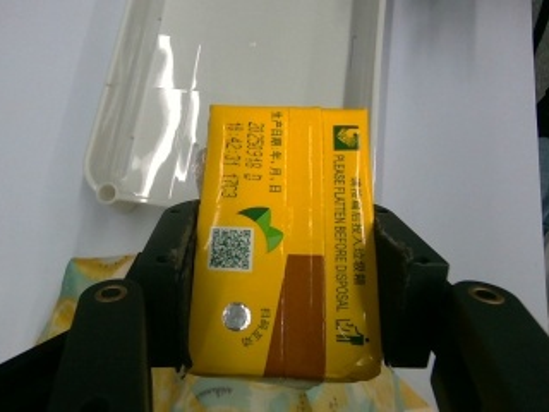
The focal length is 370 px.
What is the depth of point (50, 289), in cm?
29.6
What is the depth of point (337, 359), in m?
0.08
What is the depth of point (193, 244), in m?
0.09
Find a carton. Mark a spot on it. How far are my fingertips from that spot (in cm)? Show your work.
Where the fingertips would meet: at (273, 230), depth ≈ 11.4 cm
Carton: at (282, 249), depth ≈ 8.6 cm
Ahead = object depth - fingertip depth = 8.6 - 11.4 = -2.8 cm
Right of the fingertips ≈ 0.0 cm
Down from the fingertips ≈ 0.3 cm
Straight-line distance = sqrt(ahead^2 + right^2 + down^2) = sqrt((-2.8)^2 + 0.0^2 + 0.3^2) = 2.8 cm
